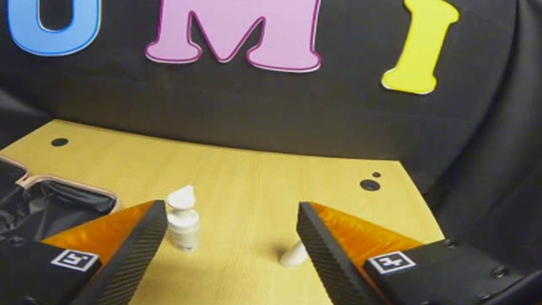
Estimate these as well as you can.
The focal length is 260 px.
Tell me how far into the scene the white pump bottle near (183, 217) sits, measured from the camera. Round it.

Around 13 inches

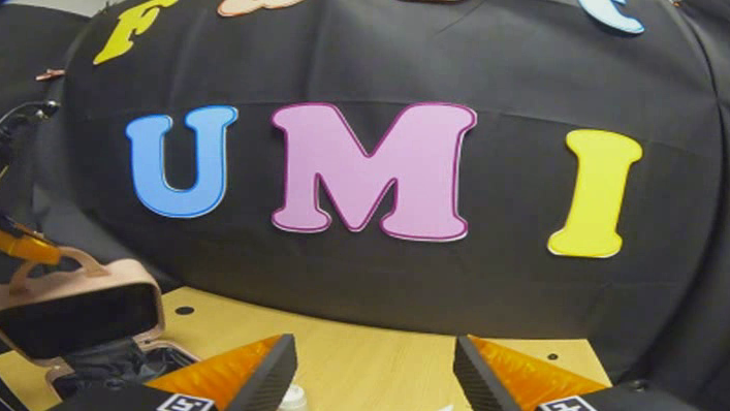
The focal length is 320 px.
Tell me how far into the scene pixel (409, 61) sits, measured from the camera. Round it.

Around 20 inches

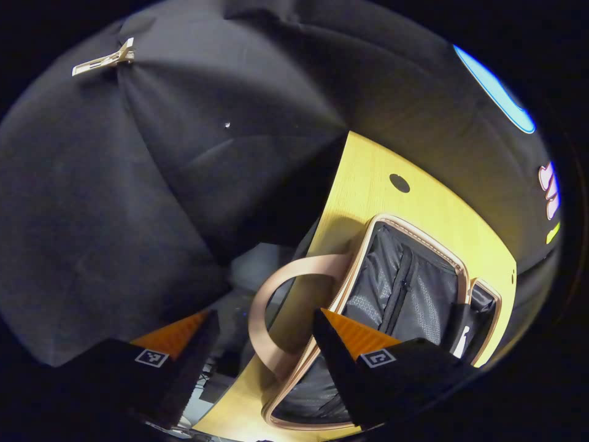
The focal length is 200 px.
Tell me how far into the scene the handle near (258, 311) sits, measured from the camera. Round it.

Around 7 inches

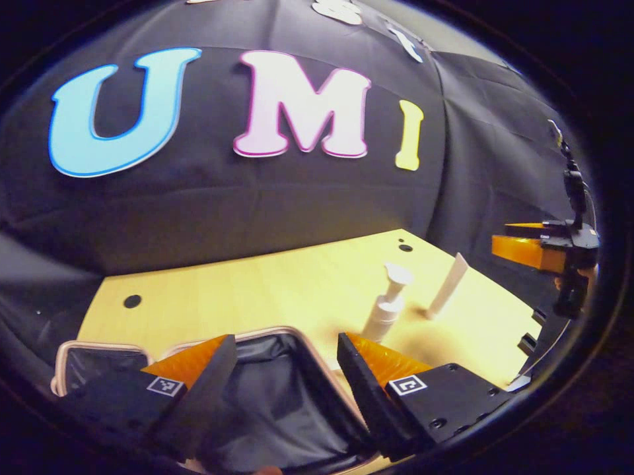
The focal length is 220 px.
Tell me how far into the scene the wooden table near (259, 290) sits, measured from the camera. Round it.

Around 19 inches

